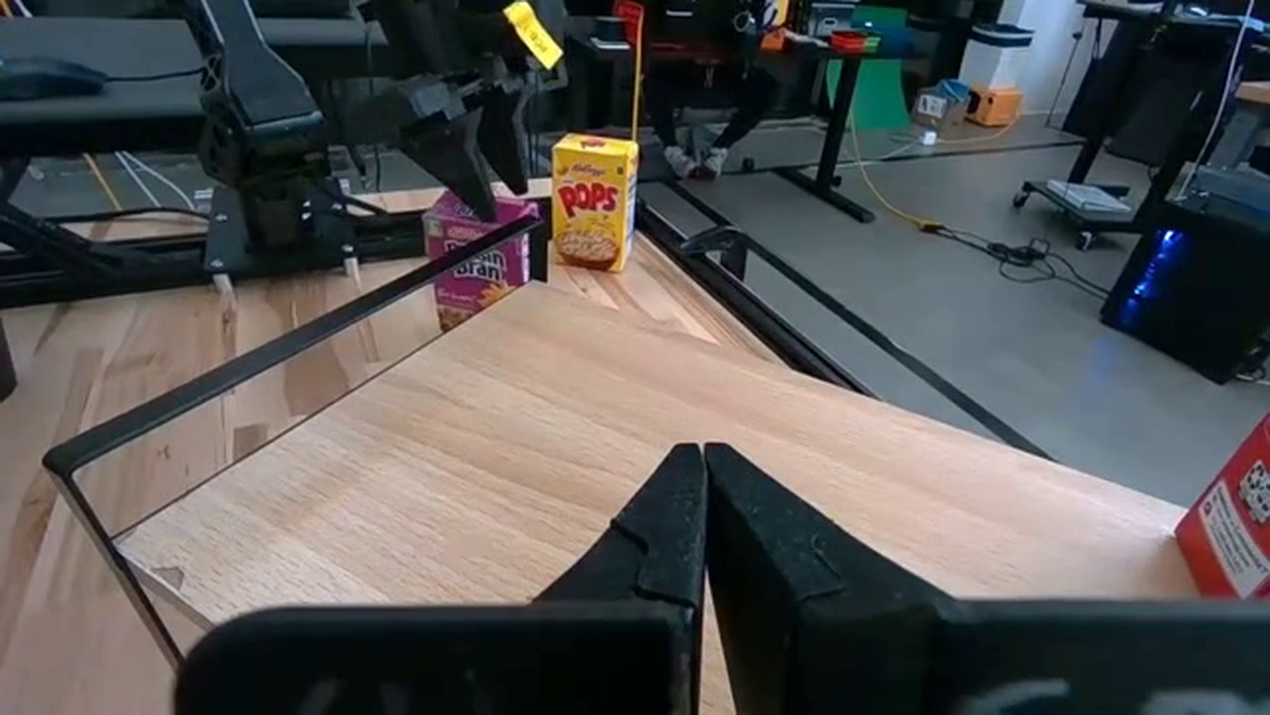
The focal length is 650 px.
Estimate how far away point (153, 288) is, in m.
0.56
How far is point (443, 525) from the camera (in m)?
0.19
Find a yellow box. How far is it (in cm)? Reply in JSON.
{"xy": [592, 159], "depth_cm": 60.0}
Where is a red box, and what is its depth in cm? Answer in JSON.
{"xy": [1223, 529], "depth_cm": 18.8}
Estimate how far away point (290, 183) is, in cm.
57.5
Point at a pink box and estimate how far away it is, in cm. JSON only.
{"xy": [469, 288], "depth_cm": 48.9}
